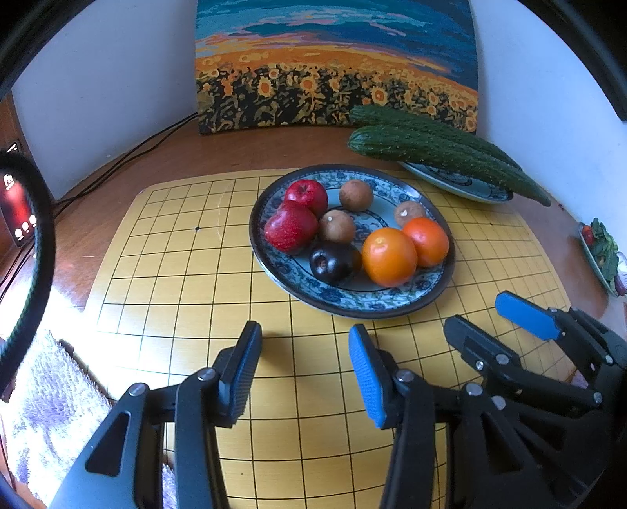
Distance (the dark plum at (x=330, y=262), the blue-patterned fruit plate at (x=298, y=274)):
27 mm
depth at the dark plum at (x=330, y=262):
124 mm
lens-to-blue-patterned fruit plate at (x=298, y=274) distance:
144 mm
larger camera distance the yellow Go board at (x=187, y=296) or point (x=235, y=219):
Point (x=235, y=219)
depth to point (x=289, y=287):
127 mm
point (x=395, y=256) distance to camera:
120 mm
